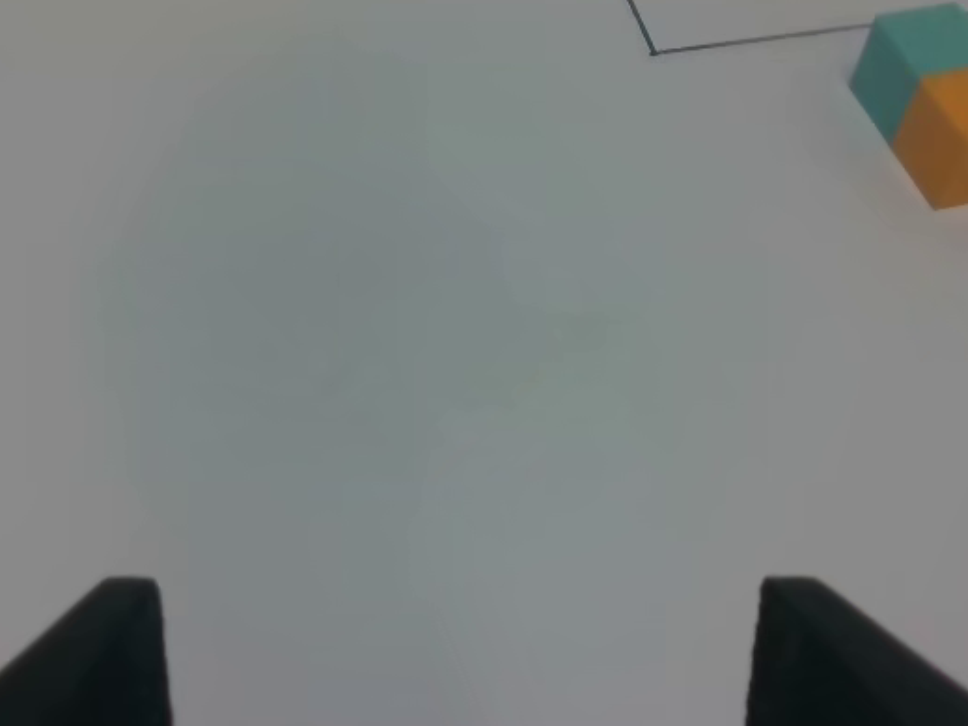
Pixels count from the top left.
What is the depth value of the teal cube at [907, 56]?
484 millimeters
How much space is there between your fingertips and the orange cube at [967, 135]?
407 millimeters
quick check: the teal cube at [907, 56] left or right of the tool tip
right
